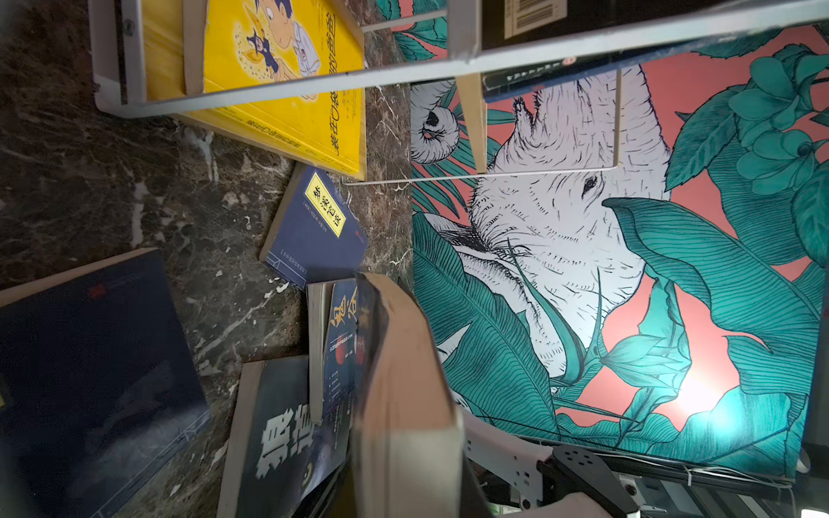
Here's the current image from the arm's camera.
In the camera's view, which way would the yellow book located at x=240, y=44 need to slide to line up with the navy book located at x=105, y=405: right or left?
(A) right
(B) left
B
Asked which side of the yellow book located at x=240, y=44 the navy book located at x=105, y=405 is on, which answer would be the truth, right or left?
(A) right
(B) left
B
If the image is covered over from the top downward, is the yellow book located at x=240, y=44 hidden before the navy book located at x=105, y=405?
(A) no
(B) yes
B
